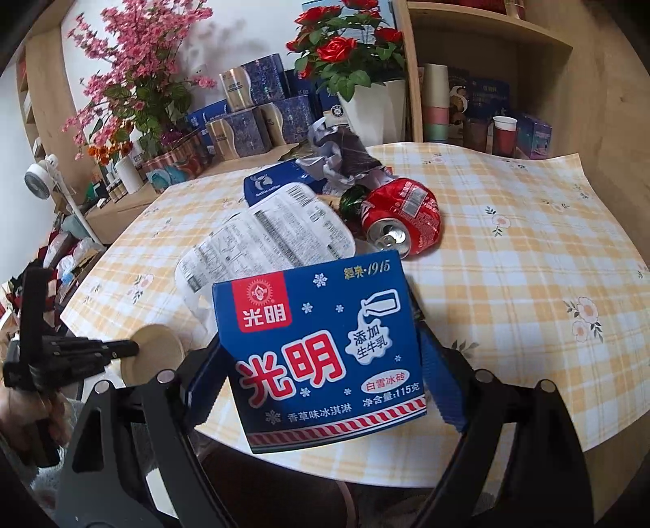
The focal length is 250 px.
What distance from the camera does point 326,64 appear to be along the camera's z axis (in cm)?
41.5

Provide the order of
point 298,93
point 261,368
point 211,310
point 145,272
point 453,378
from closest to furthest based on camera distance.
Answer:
point 453,378 → point 261,368 → point 211,310 → point 145,272 → point 298,93

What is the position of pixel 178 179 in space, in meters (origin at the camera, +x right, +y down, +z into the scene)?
(-0.514, -0.283, 0.732)

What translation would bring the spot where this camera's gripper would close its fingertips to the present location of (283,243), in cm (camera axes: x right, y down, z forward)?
(-4.1, -5.3, 10.6)

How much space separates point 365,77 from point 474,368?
0.486 m

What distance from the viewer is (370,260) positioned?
10.2 centimetres

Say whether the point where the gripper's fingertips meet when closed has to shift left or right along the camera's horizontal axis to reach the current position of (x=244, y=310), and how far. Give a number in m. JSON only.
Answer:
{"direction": "left", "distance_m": 0.034}

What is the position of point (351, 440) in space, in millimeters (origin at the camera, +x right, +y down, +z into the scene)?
(20, 137, 153)

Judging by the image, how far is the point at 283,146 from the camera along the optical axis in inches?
31.09

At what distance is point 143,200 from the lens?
2.751ft

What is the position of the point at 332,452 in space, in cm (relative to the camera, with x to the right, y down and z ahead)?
(0.5, 14.5, 14.8)

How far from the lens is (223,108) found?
0.785 m

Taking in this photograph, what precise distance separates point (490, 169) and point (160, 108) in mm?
1208

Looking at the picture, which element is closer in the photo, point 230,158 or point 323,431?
point 323,431

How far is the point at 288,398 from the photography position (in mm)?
90

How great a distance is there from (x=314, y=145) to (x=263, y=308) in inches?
9.59

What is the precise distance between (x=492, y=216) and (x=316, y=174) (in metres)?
0.261

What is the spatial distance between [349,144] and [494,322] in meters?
0.256

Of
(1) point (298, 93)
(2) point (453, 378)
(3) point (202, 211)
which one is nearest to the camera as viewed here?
(2) point (453, 378)

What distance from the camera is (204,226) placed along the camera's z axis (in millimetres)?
424

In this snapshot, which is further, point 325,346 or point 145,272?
point 145,272

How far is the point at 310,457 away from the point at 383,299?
14.6 cm

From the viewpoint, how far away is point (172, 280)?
331 mm

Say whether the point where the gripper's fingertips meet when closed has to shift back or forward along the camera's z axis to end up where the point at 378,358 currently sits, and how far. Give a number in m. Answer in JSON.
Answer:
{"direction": "back", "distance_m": 0.034}

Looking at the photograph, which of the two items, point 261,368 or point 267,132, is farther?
point 267,132

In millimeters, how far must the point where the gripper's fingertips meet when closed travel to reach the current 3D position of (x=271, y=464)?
135

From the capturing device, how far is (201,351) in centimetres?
8.6
